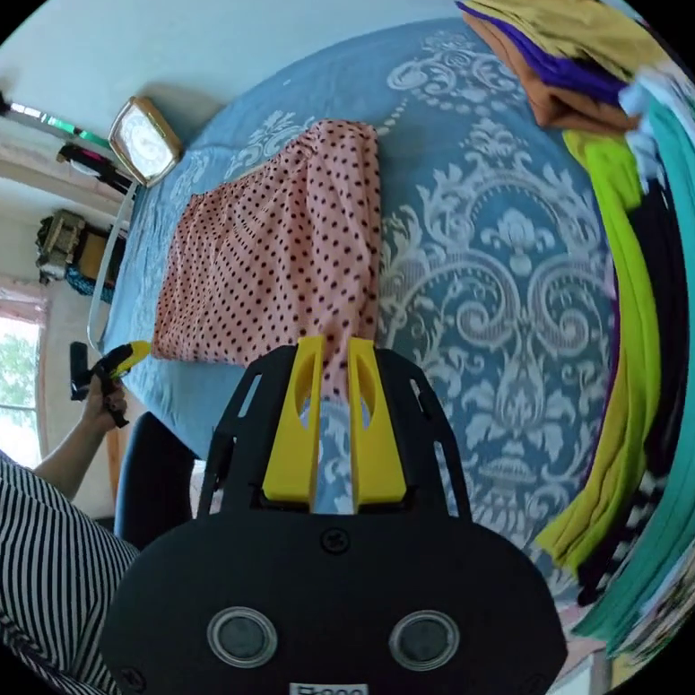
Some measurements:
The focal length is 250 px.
1. Estimate the depth separation of the spot at (482,232) relative to the spot at (551,387). Round it. Write numbers in words.
Five centimetres.
2. Distance, the spot at (482,232) to the spot at (535,369)? Round it. Write numbers in words.
Seventeen centimetres.
3. Is the spot at (273,276) more in the foreground than the spot at (535,369)? (yes/no)
No.
